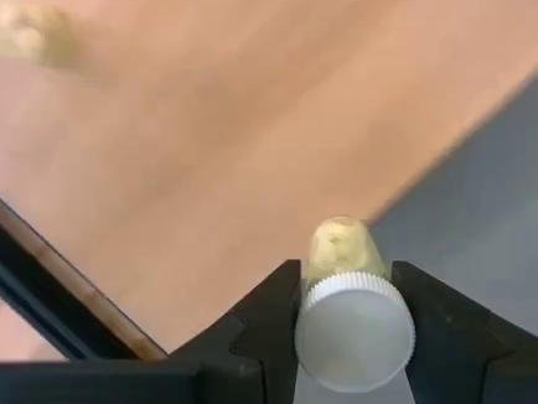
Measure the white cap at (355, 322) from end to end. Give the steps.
Physical span ≈ 2.6 cm
Opposite edges: (355, 272), (355, 392)
Span in the image = 392 − 272 = 120 px
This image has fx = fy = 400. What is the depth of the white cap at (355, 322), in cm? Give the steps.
Depth = focal length × physical span ÷ span in the image = 400 × 2.6 ÷ 120 = 8.7 cm
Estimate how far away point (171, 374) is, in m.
0.035
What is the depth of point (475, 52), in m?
0.147
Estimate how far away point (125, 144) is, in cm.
17.5
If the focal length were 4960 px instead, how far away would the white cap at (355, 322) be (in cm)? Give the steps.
Depth = focal length × physical span ÷ span in the image = 4960 × 2.6 ÷ 120 = 107.5 cm
